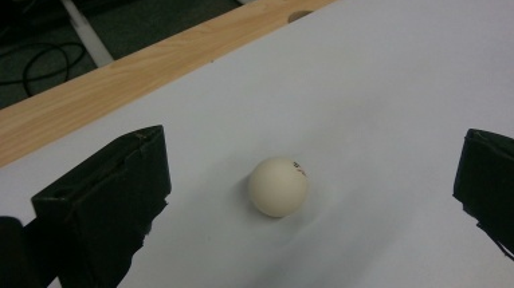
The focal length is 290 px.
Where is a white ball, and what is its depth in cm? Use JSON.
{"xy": [278, 186], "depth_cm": 17.9}
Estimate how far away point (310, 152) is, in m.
0.236
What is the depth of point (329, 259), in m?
0.186
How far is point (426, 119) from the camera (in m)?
0.258
